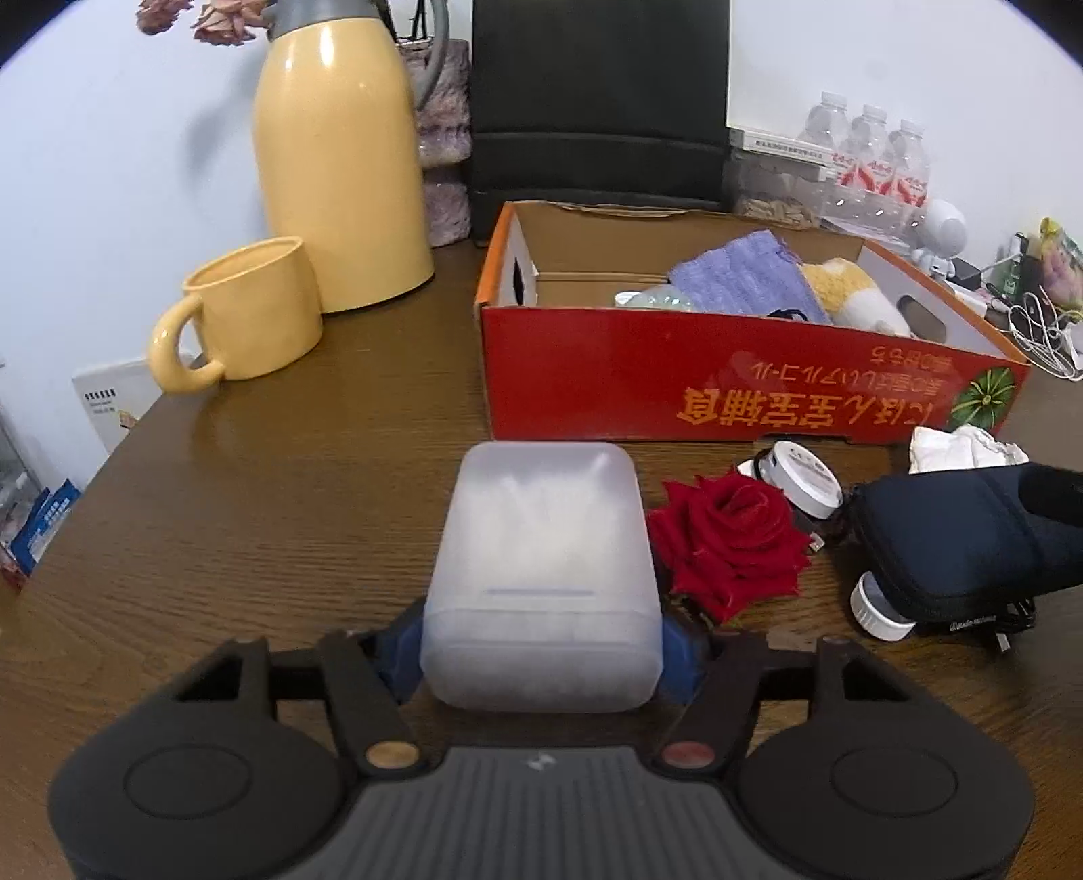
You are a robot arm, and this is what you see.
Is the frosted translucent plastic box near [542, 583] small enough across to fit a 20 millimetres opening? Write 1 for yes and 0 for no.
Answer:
0
